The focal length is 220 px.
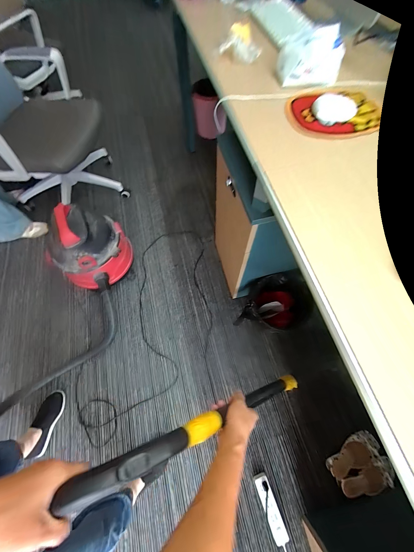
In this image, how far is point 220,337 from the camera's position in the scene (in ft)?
3.539

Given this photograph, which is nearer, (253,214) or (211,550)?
(211,550)

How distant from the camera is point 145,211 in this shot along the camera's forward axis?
4.467 ft

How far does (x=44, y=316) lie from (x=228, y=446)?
122.7cm

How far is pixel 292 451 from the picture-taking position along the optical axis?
881 mm

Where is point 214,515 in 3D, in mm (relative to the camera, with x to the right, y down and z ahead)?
(9, 288, 260)

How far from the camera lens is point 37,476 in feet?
0.822

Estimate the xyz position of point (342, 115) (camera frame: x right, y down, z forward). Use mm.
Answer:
(330, -391, 526)

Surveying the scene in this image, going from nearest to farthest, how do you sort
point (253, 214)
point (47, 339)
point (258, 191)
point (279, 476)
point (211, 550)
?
point (211, 550) → point (258, 191) → point (253, 214) → point (279, 476) → point (47, 339)

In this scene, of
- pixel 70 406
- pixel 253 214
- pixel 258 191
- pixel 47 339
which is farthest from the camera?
pixel 47 339

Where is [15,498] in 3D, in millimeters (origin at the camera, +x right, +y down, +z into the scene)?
(-206, 239, 232)

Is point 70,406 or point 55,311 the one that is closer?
point 70,406

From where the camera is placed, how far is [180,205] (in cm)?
144.3

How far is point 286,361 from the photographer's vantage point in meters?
1.022

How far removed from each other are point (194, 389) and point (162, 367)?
0.587 ft

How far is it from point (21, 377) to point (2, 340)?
0.834ft

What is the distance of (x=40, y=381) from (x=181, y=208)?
118.1 cm

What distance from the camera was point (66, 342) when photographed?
1.085 meters

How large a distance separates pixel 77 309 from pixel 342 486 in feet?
4.479

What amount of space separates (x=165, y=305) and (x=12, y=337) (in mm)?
810

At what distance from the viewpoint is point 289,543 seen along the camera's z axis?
0.759 metres

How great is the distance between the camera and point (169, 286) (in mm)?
1200
